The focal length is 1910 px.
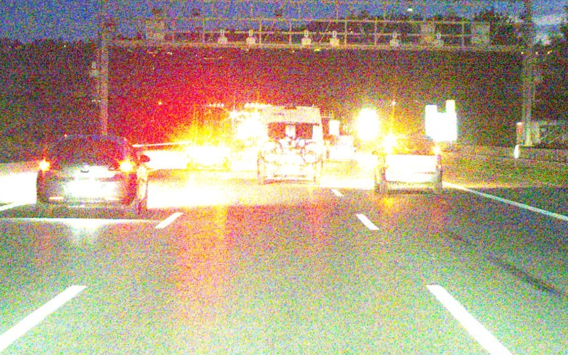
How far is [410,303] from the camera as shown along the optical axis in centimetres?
1689

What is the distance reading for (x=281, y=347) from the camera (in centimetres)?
1344

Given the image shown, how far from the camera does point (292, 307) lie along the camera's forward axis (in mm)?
16447

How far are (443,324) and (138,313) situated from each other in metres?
2.60

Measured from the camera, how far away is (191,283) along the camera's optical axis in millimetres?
18853

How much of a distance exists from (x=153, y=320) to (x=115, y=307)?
121 cm

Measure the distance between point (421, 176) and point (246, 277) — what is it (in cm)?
2996

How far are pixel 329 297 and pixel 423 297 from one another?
88 centimetres

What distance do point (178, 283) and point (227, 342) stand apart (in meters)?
5.13

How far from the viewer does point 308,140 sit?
57.3m

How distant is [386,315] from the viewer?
15806mm

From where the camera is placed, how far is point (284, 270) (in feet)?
68.3

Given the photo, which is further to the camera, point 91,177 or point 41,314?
point 91,177

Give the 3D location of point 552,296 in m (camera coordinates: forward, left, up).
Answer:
(17.83, -2.50, -1.10)

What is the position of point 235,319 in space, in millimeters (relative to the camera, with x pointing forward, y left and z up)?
(15389, 384, -1133)

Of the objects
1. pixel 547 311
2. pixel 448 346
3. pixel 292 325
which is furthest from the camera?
pixel 547 311

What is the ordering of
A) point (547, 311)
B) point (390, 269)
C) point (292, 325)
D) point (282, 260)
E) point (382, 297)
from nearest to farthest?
point (292, 325) < point (547, 311) < point (382, 297) < point (390, 269) < point (282, 260)

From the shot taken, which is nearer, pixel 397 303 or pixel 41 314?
pixel 41 314

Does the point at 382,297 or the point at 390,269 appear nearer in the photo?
the point at 382,297

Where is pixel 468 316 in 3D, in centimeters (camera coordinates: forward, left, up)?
(1579, -153, -114)

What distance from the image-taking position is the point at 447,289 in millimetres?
18326

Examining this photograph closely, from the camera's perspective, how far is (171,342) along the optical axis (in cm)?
1380

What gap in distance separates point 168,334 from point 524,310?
3.70 meters
